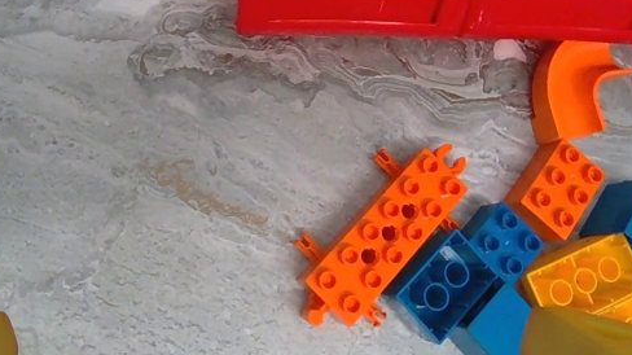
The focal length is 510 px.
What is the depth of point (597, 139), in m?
0.305
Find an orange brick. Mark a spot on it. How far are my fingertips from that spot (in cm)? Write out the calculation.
Where the fingertips would meet: pixel (265, 339), depth ≈ 9.3 cm
Orange brick: pixel (558, 183), depth ≈ 27.1 cm
Forward = object depth - fingertip depth = 27.1 - 9.3 = 17.8 cm
Right of the fingertips ≈ 16.0 cm
Down from the fingertips ≈ -1.6 cm
Total distance = √(forward² + right² + down²) = √(17.8² + 16.0² + (-1.6)²) = 24.0 cm
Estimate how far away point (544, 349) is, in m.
0.086
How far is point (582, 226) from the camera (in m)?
0.294
